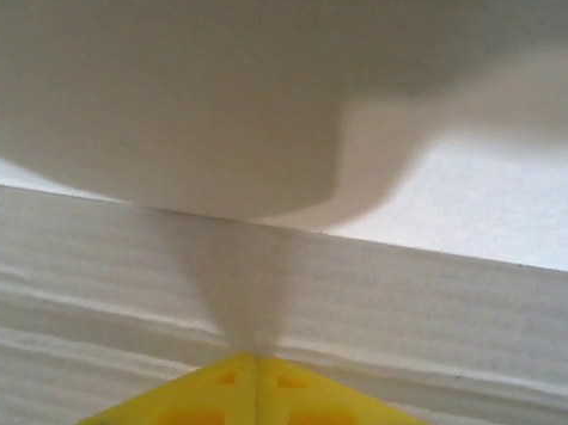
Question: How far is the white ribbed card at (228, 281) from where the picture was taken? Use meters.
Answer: 0.098

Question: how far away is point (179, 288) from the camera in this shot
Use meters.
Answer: 0.099

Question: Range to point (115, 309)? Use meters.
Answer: 0.100

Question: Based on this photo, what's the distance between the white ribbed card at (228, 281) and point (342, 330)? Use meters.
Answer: 0.025

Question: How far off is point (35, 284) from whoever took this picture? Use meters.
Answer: 0.101

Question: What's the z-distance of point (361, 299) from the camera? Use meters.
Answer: 0.097

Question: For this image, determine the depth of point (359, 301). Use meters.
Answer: 0.097

